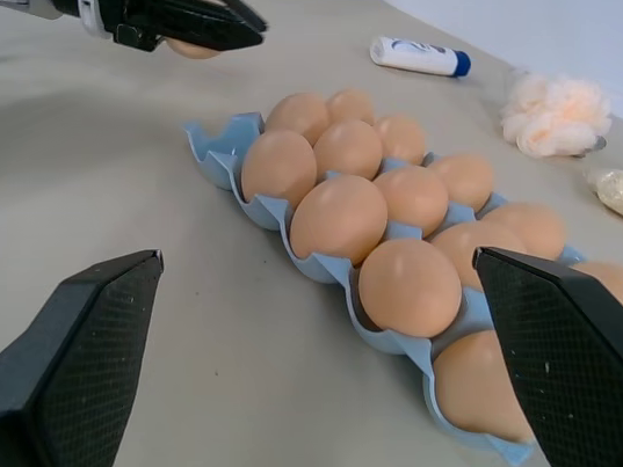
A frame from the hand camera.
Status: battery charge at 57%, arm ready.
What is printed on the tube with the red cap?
The tube's cap is blue, not red.
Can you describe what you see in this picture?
A blue tray of brown eggs sits on a pale grey surface between two dark gripper fingers, with another gripper, a white tube and a peach-coloured mesh puff further back.
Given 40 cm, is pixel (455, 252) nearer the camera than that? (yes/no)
Yes.
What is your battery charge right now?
My battery charge is at 57%.
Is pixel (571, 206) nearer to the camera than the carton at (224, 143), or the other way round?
The carton at (224, 143).
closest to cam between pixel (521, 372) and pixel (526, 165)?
Pixel (521, 372).
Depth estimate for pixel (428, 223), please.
24.2 cm.
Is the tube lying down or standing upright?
Lying down.
